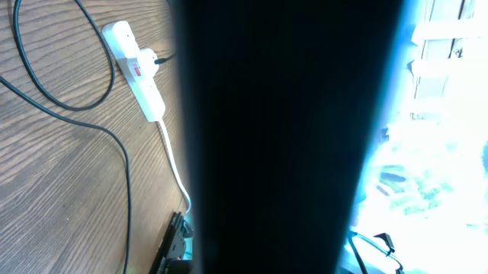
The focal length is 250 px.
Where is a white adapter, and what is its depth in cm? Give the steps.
Pixel: (134, 59)
Opposite edges: (117, 22), (163, 111)
Size in pixels = sqrt((163 - 117)**2 + (111 - 22)**2) = 100 px
Physical size ~ 19.8 cm
Depth = focal length * physical size / size in pixels = 250 * 19.8 / 100 = 49.5 cm
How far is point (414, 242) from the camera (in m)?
1.092
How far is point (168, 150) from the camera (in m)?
0.625
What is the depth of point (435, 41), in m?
0.751
